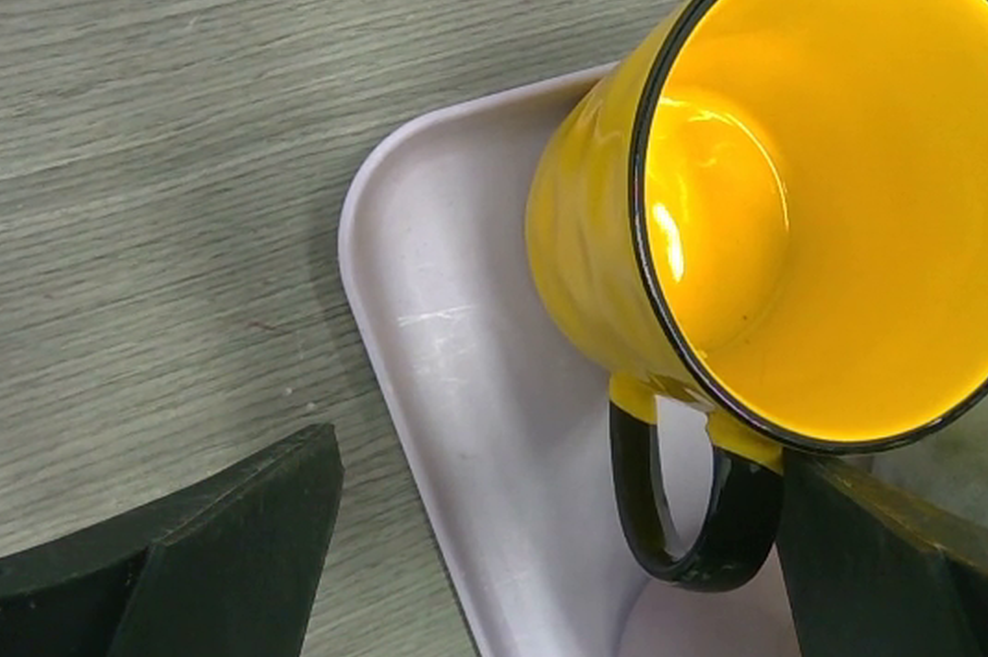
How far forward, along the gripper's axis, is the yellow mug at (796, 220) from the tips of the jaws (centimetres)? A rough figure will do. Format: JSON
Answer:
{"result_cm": 7}
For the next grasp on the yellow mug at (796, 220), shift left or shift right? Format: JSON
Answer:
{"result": "right"}
